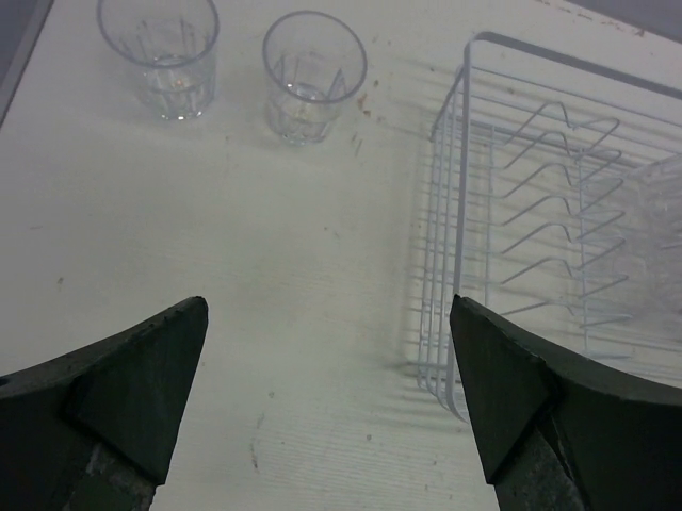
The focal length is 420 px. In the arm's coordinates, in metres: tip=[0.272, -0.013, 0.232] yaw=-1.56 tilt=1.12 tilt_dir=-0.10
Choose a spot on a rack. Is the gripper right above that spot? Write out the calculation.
Rack: pixel (531, 226)
Where the gripper would land: (276, 354)
Offset right in the image ~ 0.260 m
Offset up in the image ~ 0.136 m
Image right, in the arm's axes = (cos(yaw), sin(yaw)) = (cos(-1.56), sin(-1.56)) = (0.011, -1.000)
Image up, in the arm's axes = (-sin(yaw), cos(yaw)) = (1.000, 0.011)
Move = offset right * image right + offset up * image up = 0.260 * (0.011, -1.000) + 0.136 * (1.000, 0.011) = (0.139, -0.259) m
Goal = tip + move = (0.272, -0.013) + (0.139, -0.259) = (0.411, -0.272) m
Distance to move = sqrt(0.139**2 + (-0.259)**2) = 0.294 m
Lined up (within 0.02 m)? 0.294 >= 0.02, so no
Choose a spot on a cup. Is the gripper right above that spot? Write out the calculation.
Cup: pixel (313, 53)
Where the gripper would land: (276, 354)
Offset right in the image ~ 0.016 m
Offset up in the image ~ 0.263 m
Image right, in the arm's axes = (cos(yaw), sin(yaw)) = (cos(-1.56), sin(-1.56)) = (0.011, -1.000)
Image up, in the arm's axes = (-sin(yaw), cos(yaw)) = (1.000, 0.011)
Move = offset right * image right + offset up * image up = 0.016 * (0.011, -1.000) + 0.263 * (1.000, 0.011) = (0.263, -0.013) m
Goal = tip + move = (0.272, -0.013) + (0.263, -0.013) = (0.535, -0.026) m
Distance to move = sqrt(0.263**2 + (-0.013)**2) = 0.263 m
Lined up (within 0.02 m)? 0.263 >= 0.02, so no
